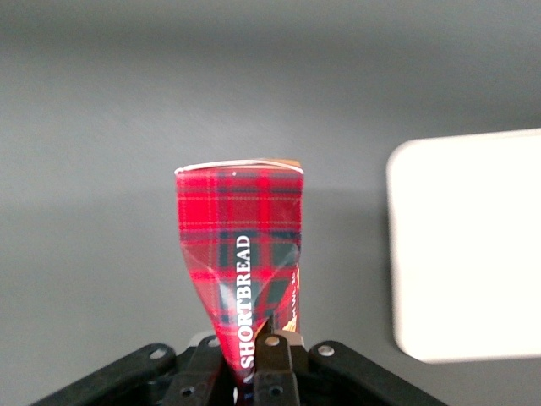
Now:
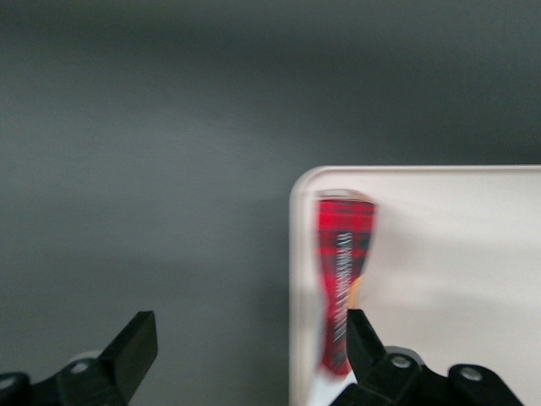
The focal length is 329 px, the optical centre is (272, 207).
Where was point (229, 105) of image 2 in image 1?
[329, 96]
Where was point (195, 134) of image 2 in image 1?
[301, 122]
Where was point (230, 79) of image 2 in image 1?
[328, 74]
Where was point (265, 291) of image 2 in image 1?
[368, 248]
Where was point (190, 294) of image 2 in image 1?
[305, 258]
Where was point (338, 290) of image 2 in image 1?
moved
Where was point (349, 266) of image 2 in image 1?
moved
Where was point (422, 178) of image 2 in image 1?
[493, 143]
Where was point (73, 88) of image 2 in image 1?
[188, 91]
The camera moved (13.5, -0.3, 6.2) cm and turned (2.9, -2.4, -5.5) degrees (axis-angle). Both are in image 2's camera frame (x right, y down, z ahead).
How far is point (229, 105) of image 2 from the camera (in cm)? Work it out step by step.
Same point in image 1: (329, 96)
Lens distortion: small
With the camera's turn undone = (329, 96) rotated by (-2.9, 2.4, 5.5) degrees = (352, 120)
Parallax in x = 352 − 229 = 123 px
Pixels from centre = 352 − 272 = 80 px
Depth = (focal length × move right − pixels from centre × move ahead) ÷ parallax = (329 × 13.5 − 80 × 6.2) ÷ 123 = (4441.5 − 496) ÷ 123 = 3945.5 ÷ 123 = 32.1 cm
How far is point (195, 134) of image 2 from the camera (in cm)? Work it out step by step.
Same point in image 1: (301, 122)
Lens distortion: small
With the camera's turn undone = (301, 122) rotated by (-2.9, 2.4, 5.5) degrees = (322, 143)
Parallax in x = 322 − 195 = 127 px
Pixels from centre = 322 − 272 = 50 px
Depth = (focal length × move right − pixels from centre × move ahead) ÷ parallax = (329 × 13.5 − 50 × 6.2) ÷ 127 = (4441.5 − 310) ÷ 127 = 4131.5 ÷ 127 = 32.5 cm
